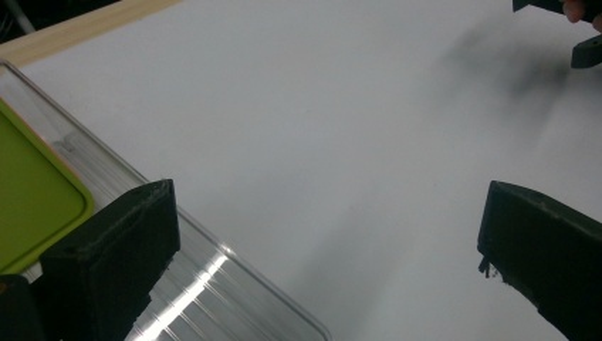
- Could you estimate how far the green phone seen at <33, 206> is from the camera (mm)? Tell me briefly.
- About 192 millimeters.
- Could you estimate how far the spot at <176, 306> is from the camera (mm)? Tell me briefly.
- About 179 millimeters.
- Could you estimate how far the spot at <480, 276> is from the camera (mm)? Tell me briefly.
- About 203 millimeters.
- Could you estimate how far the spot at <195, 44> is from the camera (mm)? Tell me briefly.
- About 335 millimeters.
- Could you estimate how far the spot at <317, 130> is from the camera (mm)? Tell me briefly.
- About 271 millimeters.
